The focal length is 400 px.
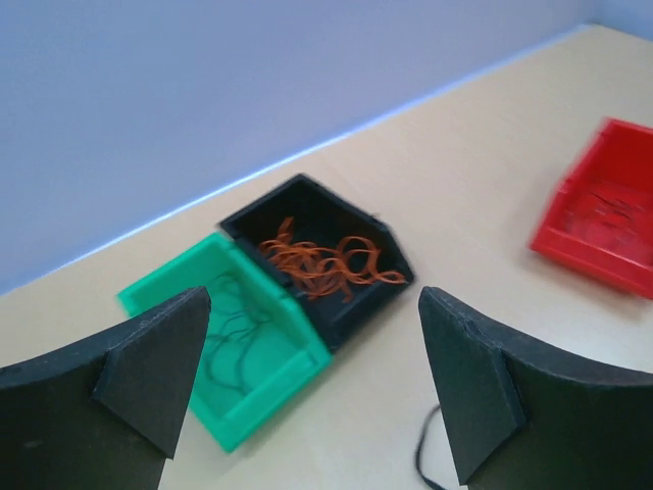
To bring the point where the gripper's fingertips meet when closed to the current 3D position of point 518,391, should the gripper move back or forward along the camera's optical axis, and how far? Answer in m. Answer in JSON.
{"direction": "back", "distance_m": 0.075}

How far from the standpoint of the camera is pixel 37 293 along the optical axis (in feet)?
1.699

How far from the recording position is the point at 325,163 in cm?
60.0

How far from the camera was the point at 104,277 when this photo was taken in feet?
1.701

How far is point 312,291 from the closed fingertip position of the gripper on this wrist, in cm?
29.4

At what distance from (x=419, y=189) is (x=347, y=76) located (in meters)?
0.200

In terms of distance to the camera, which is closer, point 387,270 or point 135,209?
point 387,270

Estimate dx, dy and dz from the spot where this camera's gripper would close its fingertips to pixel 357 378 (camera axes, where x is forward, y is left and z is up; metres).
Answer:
(0.236, -0.033, -0.107)

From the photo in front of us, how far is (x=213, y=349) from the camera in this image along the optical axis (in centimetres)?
42.1

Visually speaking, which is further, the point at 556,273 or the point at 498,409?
the point at 556,273

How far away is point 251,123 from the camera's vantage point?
21.83 inches

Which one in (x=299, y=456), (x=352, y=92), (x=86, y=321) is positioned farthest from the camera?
(x=352, y=92)

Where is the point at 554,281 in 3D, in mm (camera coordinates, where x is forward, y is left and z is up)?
(419, -238, -32)

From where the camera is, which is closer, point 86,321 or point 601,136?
point 601,136

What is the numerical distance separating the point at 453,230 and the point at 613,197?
0.193m

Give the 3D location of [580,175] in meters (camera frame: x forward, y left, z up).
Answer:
(0.418, -0.265, 0.080)

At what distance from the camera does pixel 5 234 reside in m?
0.486

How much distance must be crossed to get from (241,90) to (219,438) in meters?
0.409

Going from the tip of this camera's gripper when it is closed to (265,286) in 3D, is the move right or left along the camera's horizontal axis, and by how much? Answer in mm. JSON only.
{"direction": "left", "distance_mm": 54}

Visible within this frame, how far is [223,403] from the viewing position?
383 mm

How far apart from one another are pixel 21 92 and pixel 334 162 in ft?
1.234

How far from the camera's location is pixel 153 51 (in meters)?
0.435

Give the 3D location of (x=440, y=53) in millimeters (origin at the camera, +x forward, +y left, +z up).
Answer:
(631, -177, 314)

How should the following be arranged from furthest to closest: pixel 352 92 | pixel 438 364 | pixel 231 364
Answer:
pixel 352 92
pixel 231 364
pixel 438 364

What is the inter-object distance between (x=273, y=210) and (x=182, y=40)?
0.215m

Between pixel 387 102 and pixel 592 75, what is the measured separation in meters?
0.338

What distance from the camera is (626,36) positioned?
70.2 centimetres
